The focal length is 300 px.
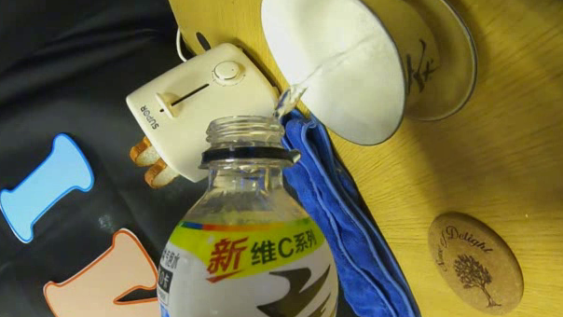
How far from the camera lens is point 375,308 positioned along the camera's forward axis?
0.409 metres

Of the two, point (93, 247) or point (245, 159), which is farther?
point (93, 247)

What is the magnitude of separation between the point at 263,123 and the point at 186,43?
0.640 meters

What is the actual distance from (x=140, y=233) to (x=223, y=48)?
483 mm

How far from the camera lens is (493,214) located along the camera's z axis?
0.158 m

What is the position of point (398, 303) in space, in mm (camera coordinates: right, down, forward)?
(178, 227, 363)

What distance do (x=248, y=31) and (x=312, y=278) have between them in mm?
345

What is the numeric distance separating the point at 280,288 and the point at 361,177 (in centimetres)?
26.5

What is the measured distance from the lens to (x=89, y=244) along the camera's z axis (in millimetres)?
565

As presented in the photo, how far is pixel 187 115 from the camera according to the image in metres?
0.358

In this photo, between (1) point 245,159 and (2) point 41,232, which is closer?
(1) point 245,159

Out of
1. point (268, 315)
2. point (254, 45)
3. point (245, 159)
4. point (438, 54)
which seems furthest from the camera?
point (254, 45)

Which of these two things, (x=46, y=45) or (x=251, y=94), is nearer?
(x=251, y=94)

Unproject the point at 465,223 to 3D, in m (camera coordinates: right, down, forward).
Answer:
(0.140, 0.045, 0.190)

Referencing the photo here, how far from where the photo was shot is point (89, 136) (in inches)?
23.99

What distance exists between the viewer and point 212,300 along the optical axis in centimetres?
7.1

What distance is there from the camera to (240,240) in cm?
8.2

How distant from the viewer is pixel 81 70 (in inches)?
24.55

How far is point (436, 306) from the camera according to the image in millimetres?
286

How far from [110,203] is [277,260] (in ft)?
2.159

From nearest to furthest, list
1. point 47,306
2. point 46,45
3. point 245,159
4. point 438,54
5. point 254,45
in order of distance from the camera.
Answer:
point 245,159 → point 438,54 → point 254,45 → point 47,306 → point 46,45

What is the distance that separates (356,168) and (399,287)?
0.642ft

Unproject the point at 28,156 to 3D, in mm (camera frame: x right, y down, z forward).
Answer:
(-635, -60, 568)
